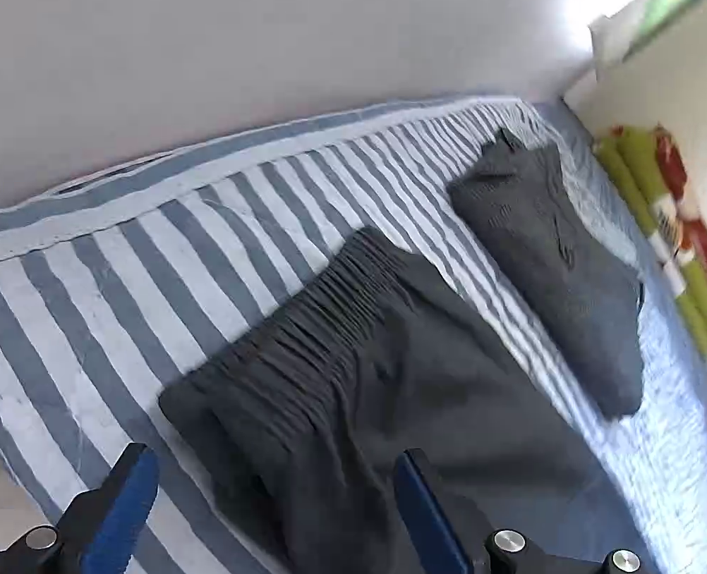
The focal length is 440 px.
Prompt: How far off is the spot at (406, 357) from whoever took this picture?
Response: approx. 22.0 cm

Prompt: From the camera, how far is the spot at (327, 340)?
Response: approx. 20.1 cm

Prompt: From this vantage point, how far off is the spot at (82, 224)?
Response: approx. 17.7 cm

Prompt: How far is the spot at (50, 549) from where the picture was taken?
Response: approx. 5.3 cm

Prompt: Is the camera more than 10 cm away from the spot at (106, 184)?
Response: yes

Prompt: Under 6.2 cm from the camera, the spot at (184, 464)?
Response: no

